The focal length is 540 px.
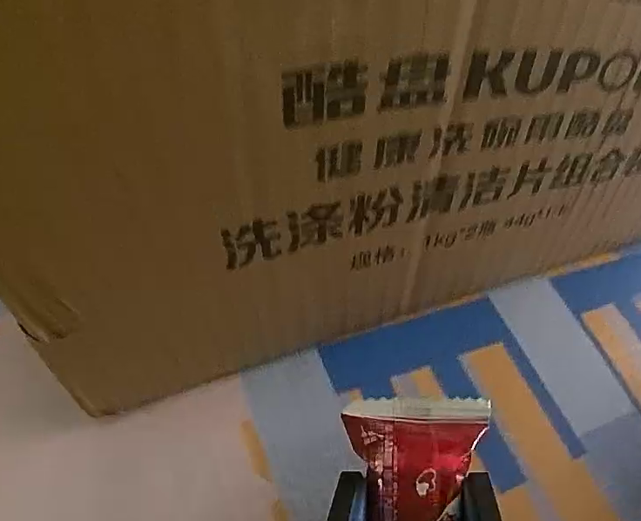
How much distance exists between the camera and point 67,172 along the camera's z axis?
0.330ft

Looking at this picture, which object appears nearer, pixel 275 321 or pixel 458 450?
pixel 458 450

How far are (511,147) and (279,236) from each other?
6.9 cm

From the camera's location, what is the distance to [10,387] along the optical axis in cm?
17.3

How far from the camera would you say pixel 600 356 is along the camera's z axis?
0.562ft

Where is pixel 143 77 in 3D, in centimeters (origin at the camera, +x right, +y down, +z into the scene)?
(-3.4, -3.5, 9.3)

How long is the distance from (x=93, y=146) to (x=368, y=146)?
0.205ft

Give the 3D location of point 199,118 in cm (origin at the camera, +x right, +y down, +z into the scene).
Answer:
(-2.5, -2.9, 10.5)

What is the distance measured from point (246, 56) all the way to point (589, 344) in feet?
0.498

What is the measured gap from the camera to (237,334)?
0.161 metres

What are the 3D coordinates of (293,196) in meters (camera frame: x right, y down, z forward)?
(-0.007, -0.016, 0.130)

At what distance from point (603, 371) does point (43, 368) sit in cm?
20.4

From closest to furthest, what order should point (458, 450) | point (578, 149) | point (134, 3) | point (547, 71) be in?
point (134, 3), point (458, 450), point (547, 71), point (578, 149)

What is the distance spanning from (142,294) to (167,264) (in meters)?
0.012

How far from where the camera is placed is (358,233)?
0.486 feet

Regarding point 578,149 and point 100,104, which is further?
point 578,149

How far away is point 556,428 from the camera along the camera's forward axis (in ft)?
0.503

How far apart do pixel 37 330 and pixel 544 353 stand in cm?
16.1

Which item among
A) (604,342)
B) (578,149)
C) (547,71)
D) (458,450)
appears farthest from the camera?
(604,342)

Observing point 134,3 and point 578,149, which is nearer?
point 134,3

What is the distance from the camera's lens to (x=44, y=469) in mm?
152

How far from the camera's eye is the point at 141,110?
0.098m

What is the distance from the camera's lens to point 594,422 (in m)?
0.154
